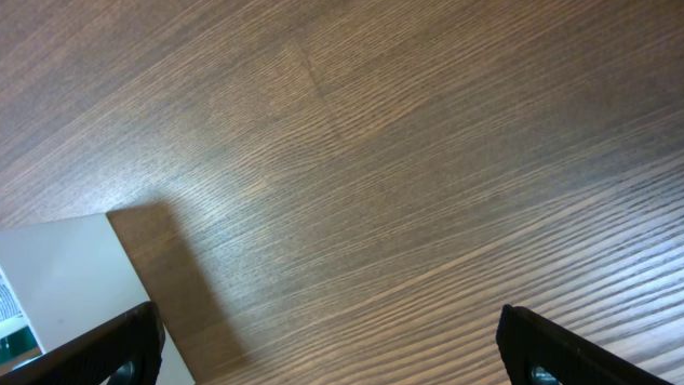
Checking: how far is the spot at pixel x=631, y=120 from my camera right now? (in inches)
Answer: 10 inches
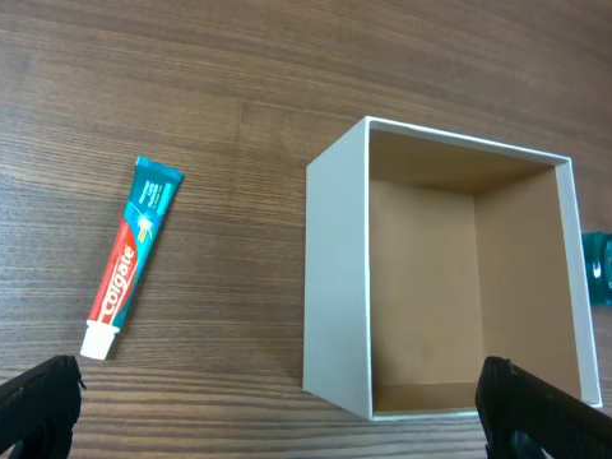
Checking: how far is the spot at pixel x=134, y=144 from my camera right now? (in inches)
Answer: 12 inches
